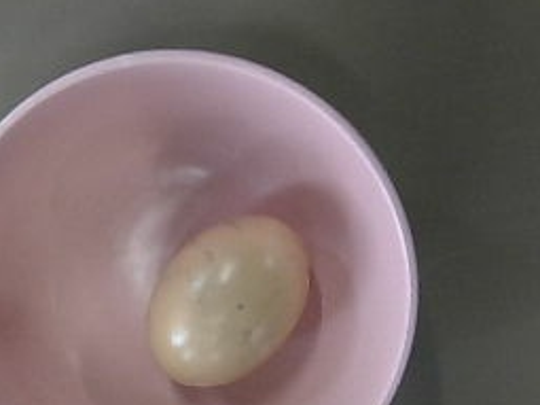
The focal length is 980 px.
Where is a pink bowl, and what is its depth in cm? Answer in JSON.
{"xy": [151, 147], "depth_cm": 30.0}
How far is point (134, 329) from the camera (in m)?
0.32
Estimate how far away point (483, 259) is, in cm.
32.0
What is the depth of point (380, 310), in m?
0.28
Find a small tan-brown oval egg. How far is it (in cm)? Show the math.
Position in the image: (231, 295)
Endpoints: (162, 365), (294, 233)
Apparent size = sqrt((294 - 162)^2 + (365 - 233)^2) = 187 px
Real size: about 5.6 cm
Depth = focal length * real size / apparent size = 980 * 5.6 / 187 = 29.3 cm
